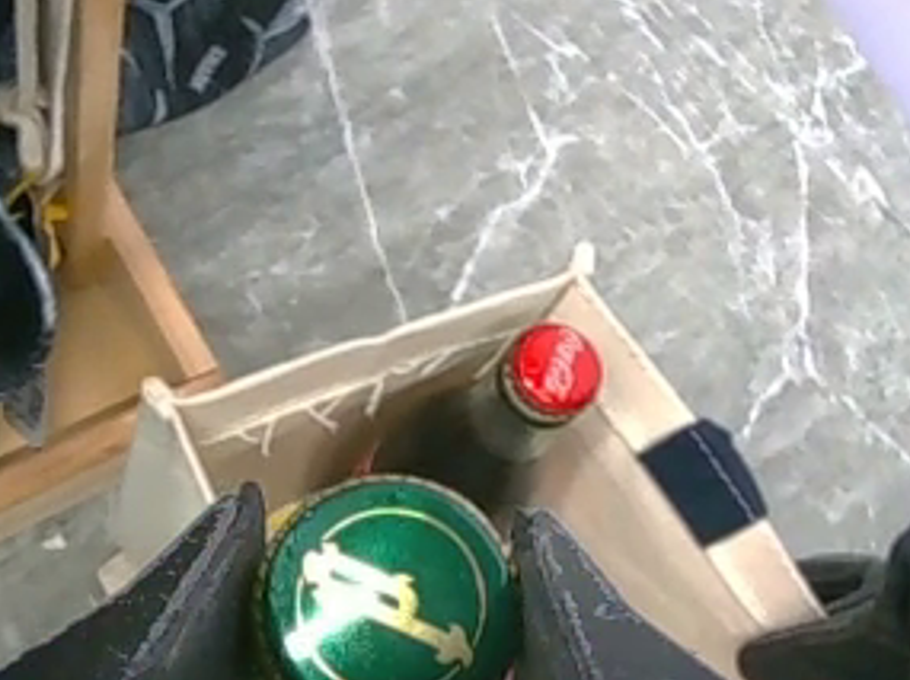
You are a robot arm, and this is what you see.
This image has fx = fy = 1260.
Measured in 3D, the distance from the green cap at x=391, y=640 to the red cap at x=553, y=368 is 25.7 cm.
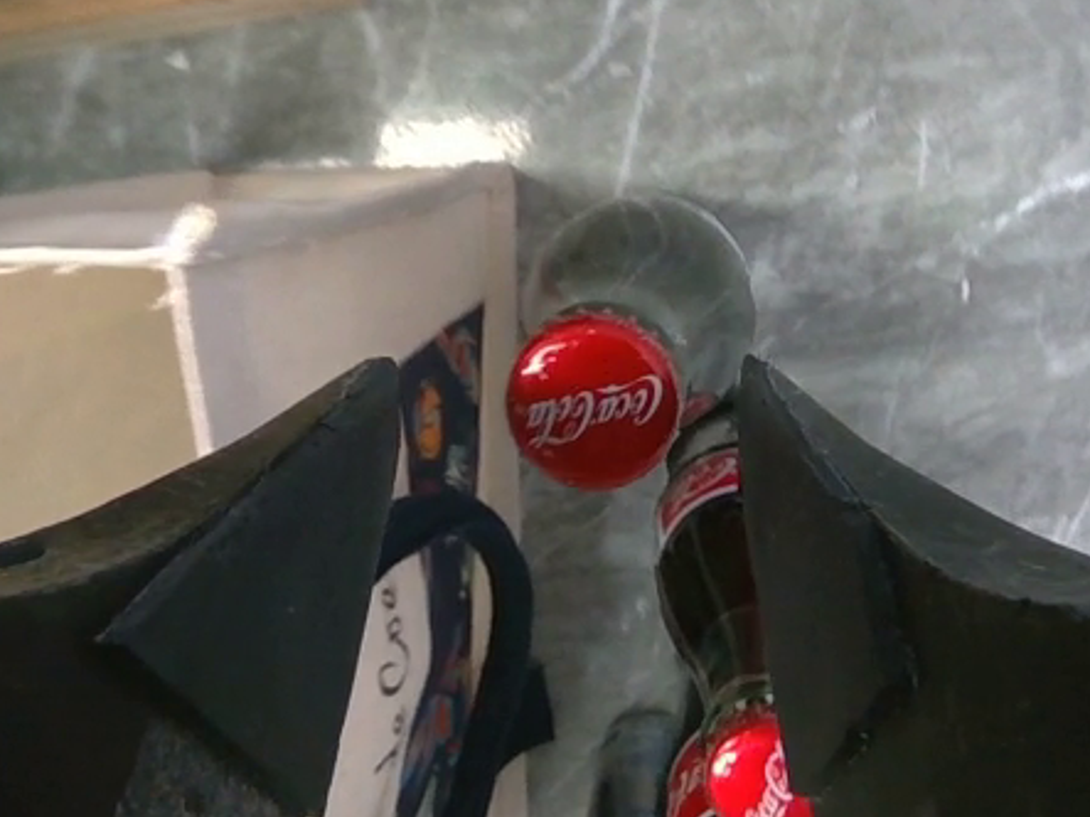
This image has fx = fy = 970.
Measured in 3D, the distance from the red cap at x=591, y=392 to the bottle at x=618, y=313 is 1.6 cm.
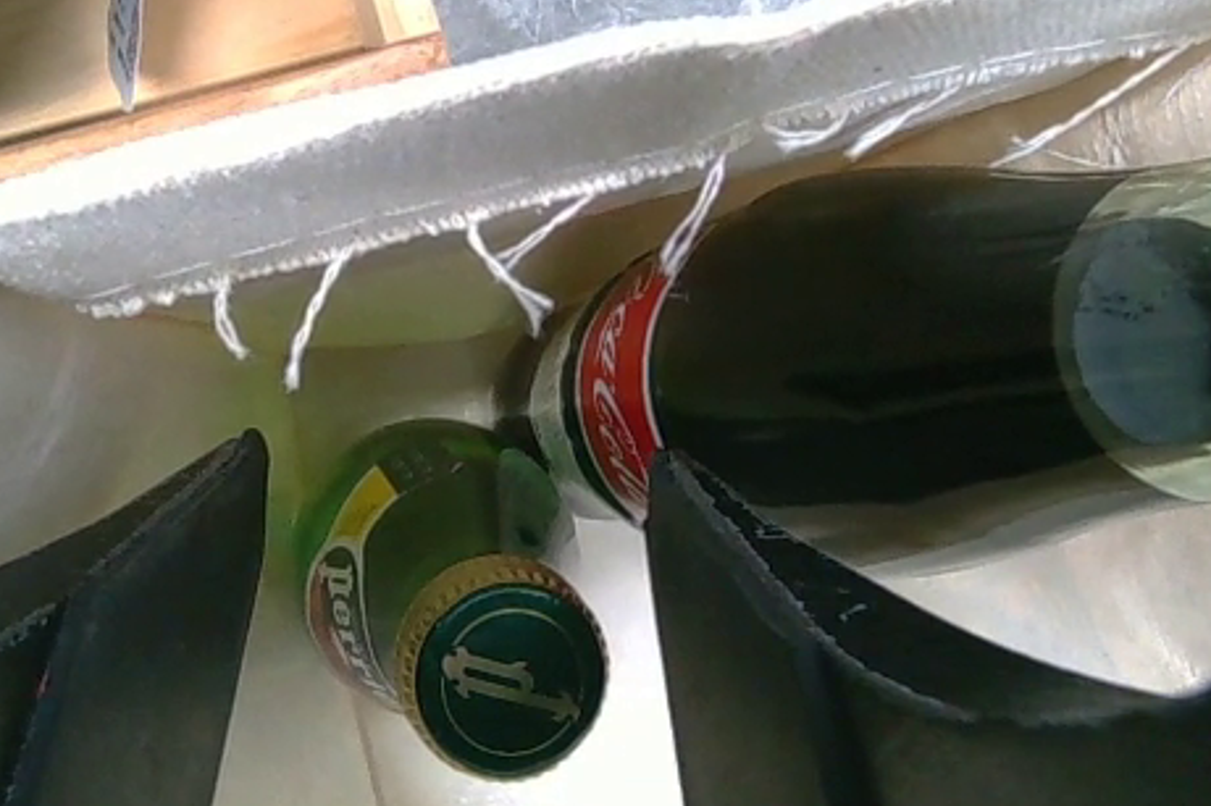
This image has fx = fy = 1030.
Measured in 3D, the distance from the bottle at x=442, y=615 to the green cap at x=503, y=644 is 0.9 cm.
